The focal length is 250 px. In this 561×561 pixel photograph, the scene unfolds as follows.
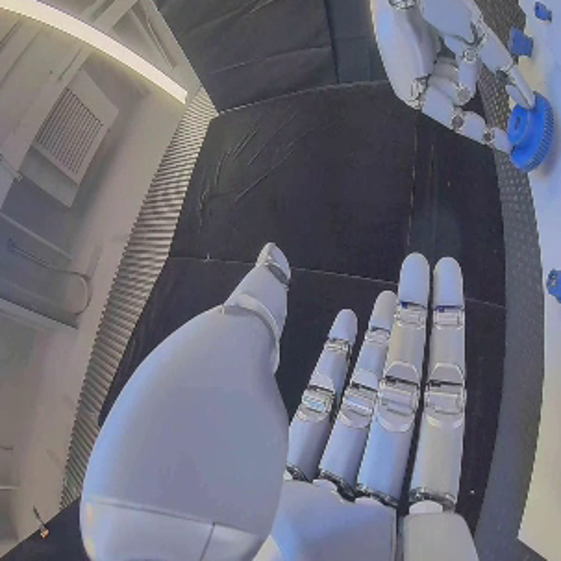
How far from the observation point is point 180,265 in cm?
94.8

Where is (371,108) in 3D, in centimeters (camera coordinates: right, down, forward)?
(33.0, -50.9, 83.3)

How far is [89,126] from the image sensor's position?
1.48m

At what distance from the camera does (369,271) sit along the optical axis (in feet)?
2.16

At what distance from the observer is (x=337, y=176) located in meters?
0.79

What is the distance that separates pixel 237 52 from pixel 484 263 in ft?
3.56

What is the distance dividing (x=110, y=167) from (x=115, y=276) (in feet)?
2.41

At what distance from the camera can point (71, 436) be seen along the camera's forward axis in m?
1.08

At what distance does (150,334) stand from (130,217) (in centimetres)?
97.8

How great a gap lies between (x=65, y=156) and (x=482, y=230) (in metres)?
2.32

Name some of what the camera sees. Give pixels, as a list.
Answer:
- gear (530, 130)

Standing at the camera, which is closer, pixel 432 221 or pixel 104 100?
pixel 432 221

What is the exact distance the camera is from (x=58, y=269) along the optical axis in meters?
1.27

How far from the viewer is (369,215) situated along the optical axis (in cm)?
70.7

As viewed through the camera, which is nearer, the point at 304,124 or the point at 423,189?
the point at 423,189

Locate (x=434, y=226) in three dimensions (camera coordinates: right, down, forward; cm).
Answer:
(42.2, -13.1, 63.1)

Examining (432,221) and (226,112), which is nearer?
(432,221)

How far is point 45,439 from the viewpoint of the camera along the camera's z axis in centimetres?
100.1
